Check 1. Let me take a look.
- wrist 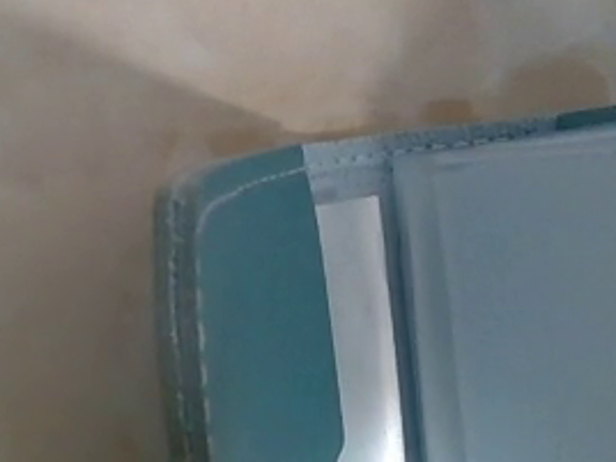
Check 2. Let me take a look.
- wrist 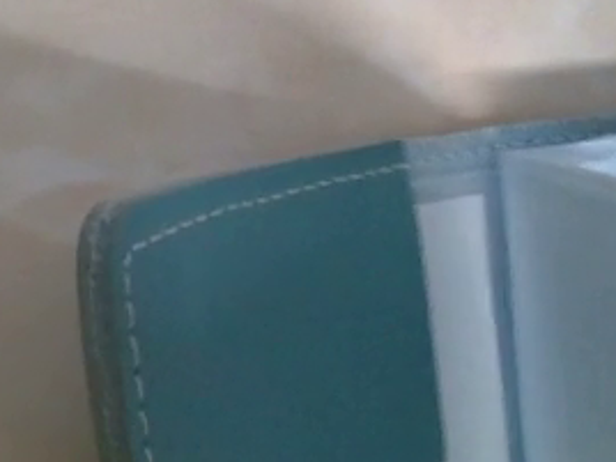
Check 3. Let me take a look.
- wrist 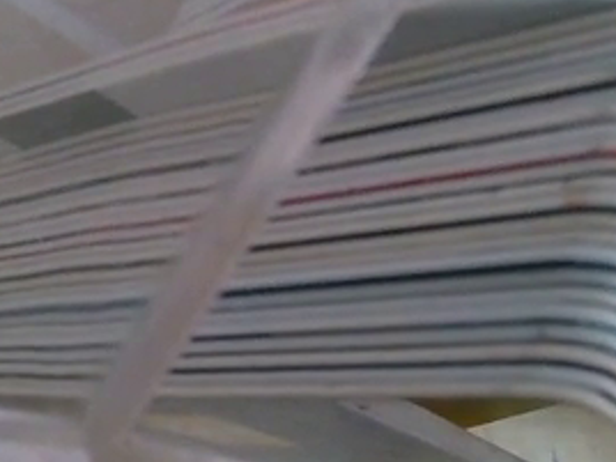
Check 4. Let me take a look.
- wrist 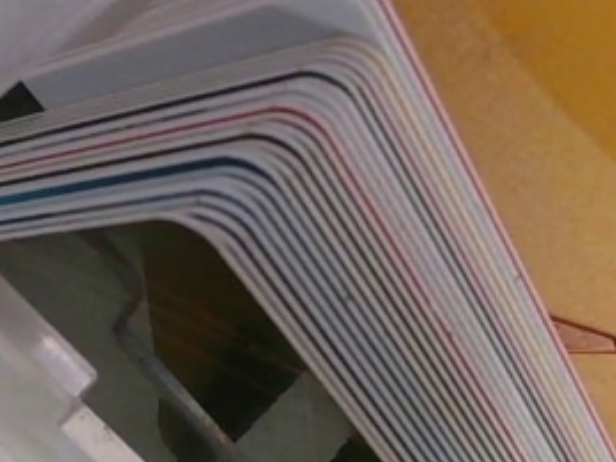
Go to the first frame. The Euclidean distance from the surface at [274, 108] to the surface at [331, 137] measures 10 mm.
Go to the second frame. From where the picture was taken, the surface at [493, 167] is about 124 mm away.
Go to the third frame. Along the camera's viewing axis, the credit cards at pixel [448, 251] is 47 mm out.
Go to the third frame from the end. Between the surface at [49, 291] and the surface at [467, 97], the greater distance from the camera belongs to the surface at [467, 97].
